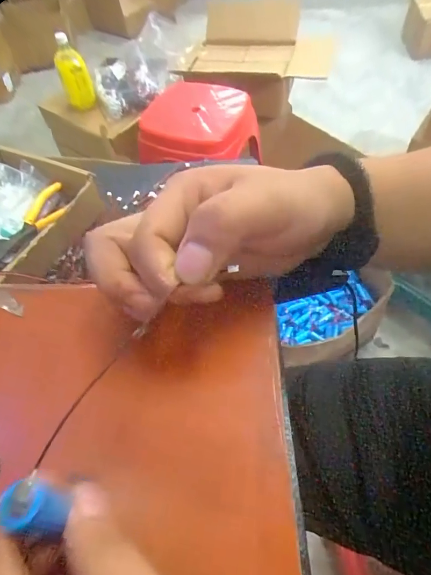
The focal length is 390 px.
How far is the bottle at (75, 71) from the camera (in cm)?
113.0
